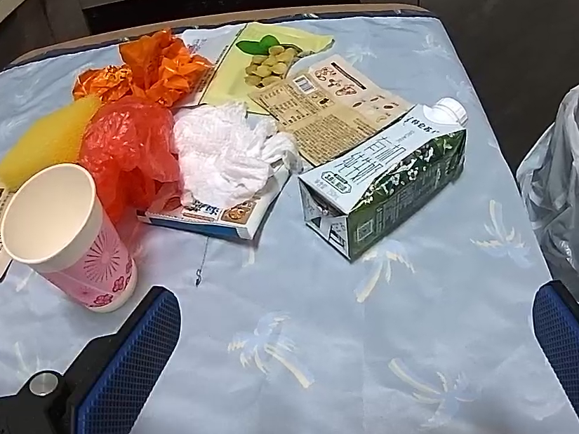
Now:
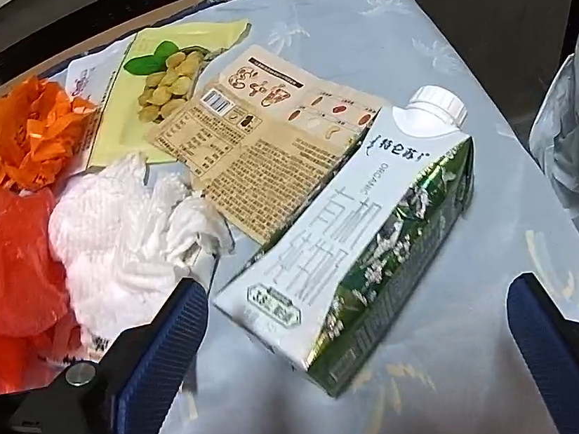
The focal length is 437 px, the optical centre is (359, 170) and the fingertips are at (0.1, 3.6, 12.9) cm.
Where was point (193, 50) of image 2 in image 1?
[290, 46]
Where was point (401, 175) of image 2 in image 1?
[420, 137]
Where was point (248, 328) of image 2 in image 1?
[317, 193]
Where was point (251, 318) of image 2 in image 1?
[321, 187]
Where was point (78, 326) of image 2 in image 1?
[179, 195]
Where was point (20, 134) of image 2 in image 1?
[150, 67]
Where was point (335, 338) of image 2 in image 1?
[367, 204]
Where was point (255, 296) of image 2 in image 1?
[326, 176]
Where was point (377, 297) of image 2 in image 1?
[394, 194]
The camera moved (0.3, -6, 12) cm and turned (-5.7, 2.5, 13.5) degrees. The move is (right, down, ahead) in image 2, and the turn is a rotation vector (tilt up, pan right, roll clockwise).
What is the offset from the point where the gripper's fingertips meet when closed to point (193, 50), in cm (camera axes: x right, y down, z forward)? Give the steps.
Same point in image 1: (290, 46)
Lens distortion: too large to triangulate
Estimated depth ~ 31.6 cm
Right of the camera ~ -13.0 cm
Down from the camera ~ -9.5 cm
From the fingertips = (right, down, depth) - fingertips = (-13.0, -9.5, 31.6) - (0.1, 3.6, 12.9) = (-13.1, -13.1, 18.7) cm
Would closing now pinch that exact spot? no
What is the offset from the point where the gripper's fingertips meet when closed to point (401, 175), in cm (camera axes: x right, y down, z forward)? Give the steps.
Same point in image 1: (420, 137)
Lens distortion: small
With the camera's turn undone = (420, 137) rotated by (5.7, -2.5, -13.5) degrees = (387, 82)
Shift in y = 82 - 175 = -93 px
Pixels from centre = 82 - 170 = -88 px
Depth = (focal length * move down - pixels from centre * move ahead) / shift = (437 * (-6) - (-88) * 12) / (-93) = (-2622 - (-1056)) / (-93) = -1566 / (-93) = 16.8 cm
Right of the camera = (x - centre x) * depth / focal length = (401 - 359) * 16.8 / 437 = 1.6 cm
Down from the camera = (y - centre y) * depth / focal length = (175 - 170) * 16.8 / 437 = 0.2 cm
From the fingertips = (right, down, depth) - fingertips = (1.6, 0.2, 16.8) - (0.1, 3.6, 12.9) = (1.5, -3.4, 3.9) cm
Would closing now pinch that exact spot? no
